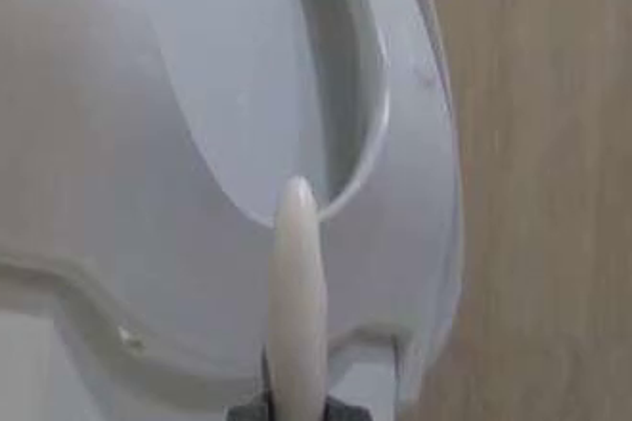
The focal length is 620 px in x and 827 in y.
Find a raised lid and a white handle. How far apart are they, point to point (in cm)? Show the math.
Raised lid: pixel (211, 88), depth ≈ 41.9 cm
White handle: pixel (295, 268), depth ≈ 19.4 cm
Difference in the image plane ≈ 9.4 cm
Depth difference = 41.9 - 19.4 = 22.5 cm
Total distance = √(difference in the image plane² + depth difference²) = √(9.4² + 22.5²) = 24.4 cm
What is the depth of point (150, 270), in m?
0.311
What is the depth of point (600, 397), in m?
0.667
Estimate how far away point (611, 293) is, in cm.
67.1
